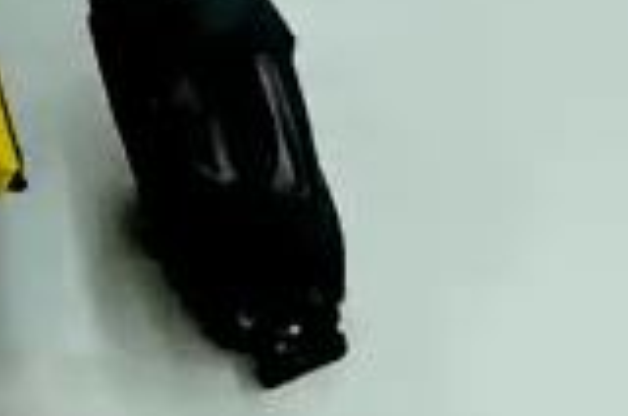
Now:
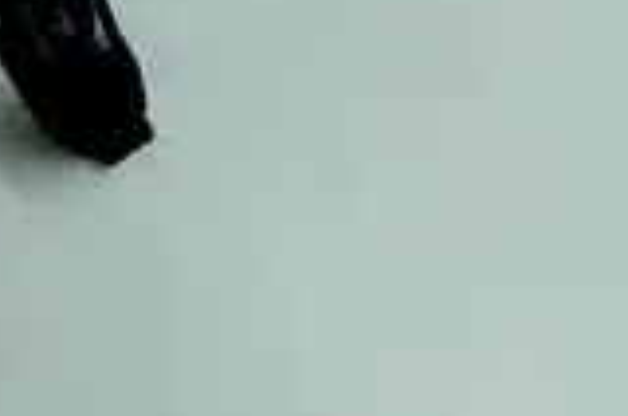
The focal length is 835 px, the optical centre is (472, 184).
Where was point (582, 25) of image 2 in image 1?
out of view
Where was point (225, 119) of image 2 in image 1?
[468, 342]
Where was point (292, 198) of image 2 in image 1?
out of view
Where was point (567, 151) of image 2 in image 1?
out of view
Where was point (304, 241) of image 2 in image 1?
out of view
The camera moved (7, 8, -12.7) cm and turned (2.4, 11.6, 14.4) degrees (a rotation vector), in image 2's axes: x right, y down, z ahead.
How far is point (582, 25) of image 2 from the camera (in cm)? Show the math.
Match in image 1: out of view, so can't triangulate
Depth by eye: about 36.6 cm
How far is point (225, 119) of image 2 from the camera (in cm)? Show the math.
Match in image 1: (468, 342)
Lens distortion: too large to triangulate
Depth by eye: about 33.2 cm
